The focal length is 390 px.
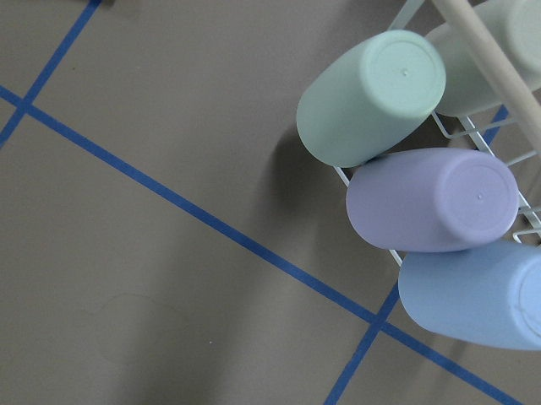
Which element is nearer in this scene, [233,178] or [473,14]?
[473,14]

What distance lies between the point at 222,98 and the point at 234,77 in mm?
24

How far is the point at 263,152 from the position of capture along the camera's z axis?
37.5 centimetres

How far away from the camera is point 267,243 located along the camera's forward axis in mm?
370

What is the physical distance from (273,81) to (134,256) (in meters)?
0.21

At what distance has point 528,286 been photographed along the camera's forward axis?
0.695 feet

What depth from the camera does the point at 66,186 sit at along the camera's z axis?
37.4 centimetres

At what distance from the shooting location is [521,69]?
22.6cm

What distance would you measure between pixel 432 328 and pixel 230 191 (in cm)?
20.7

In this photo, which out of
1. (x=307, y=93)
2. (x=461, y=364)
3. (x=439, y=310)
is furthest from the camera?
(x=461, y=364)

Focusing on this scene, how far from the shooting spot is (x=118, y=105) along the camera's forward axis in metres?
0.38

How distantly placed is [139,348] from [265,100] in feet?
0.87

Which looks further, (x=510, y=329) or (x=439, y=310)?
(x=439, y=310)

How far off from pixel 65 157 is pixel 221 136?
151 mm

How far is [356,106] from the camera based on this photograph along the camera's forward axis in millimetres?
230

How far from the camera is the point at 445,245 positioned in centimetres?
23.0

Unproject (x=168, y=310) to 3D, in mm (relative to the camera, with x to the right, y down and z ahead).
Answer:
(-96, 104, 367)

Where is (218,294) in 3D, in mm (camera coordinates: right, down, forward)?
(-49, 88, 368)

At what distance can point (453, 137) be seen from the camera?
1.201ft

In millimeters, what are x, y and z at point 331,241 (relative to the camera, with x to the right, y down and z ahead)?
(58, 39, 370)

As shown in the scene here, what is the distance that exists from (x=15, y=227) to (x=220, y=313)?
0.698 ft

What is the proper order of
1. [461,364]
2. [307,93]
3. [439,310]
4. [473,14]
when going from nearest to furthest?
[473,14]
[439,310]
[307,93]
[461,364]

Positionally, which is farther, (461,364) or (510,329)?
(461,364)
